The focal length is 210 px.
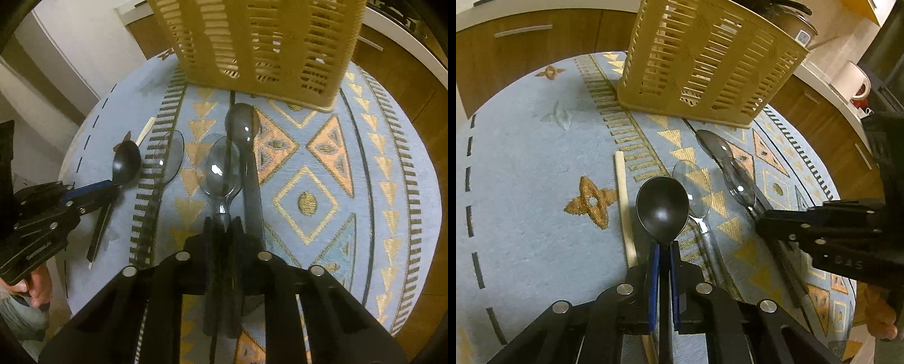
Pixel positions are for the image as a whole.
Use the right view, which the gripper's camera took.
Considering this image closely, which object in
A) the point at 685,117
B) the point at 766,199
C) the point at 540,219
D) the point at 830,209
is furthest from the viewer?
the point at 685,117

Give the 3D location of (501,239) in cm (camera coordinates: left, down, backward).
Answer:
(12.3, 3.8, -9.9)

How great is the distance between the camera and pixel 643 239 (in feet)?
0.461

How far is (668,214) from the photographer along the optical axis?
0.127m

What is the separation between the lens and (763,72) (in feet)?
0.631

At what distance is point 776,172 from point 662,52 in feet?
0.639

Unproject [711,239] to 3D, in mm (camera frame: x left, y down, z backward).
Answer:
(-26, 47, -161)

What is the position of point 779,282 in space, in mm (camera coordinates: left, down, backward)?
(-96, 92, -162)

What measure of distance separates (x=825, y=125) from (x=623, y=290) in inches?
45.58

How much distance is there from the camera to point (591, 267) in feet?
0.385

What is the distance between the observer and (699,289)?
7.3cm

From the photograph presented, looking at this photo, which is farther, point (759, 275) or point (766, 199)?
point (766, 199)

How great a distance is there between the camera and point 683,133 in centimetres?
21.8

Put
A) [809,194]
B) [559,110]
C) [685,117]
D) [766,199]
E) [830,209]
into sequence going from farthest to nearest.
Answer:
[809,194], [685,117], [766,199], [559,110], [830,209]

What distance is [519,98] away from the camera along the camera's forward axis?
0.167 metres

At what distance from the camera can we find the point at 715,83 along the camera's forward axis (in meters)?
0.200

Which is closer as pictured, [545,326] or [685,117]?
[545,326]

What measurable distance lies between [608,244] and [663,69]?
0.532ft

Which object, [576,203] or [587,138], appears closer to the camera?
[576,203]

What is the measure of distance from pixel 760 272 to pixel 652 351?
113 mm

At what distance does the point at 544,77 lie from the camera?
19.8 cm

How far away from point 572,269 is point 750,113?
0.862 ft

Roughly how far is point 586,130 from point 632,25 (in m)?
0.350
